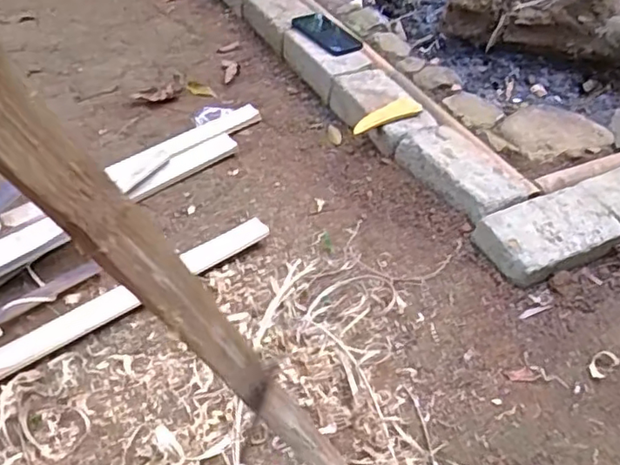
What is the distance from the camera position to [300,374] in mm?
703

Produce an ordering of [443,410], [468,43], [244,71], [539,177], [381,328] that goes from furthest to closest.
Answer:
[468,43], [244,71], [539,177], [381,328], [443,410]

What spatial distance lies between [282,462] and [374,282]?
27.9 cm

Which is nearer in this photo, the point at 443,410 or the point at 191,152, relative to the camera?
the point at 443,410

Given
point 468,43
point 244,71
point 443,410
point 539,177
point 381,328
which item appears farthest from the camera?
point 468,43

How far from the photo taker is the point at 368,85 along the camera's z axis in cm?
113.4

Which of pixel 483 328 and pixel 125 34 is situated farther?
pixel 125 34

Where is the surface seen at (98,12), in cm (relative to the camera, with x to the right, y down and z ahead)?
(-50.9, -53.0, 146.2)

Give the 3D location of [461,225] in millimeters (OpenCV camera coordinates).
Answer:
(225, -11, 897)

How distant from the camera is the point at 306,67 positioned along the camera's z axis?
123.7cm

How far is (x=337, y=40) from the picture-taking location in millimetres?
1238

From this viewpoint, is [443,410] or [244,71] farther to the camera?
[244,71]

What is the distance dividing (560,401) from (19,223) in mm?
771

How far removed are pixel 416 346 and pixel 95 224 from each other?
0.613 m

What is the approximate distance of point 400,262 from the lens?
2.843ft

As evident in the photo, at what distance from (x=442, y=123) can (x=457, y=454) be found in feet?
1.922

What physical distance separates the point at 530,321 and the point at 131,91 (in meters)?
0.850

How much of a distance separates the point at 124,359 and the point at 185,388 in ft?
0.305

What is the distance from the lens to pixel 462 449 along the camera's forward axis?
0.669 meters

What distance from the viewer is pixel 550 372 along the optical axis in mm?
749

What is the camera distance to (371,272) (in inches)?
33.10

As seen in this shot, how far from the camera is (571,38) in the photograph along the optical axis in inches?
53.95

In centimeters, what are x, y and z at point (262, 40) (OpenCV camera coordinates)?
(-10.5, -42.5, 134.3)
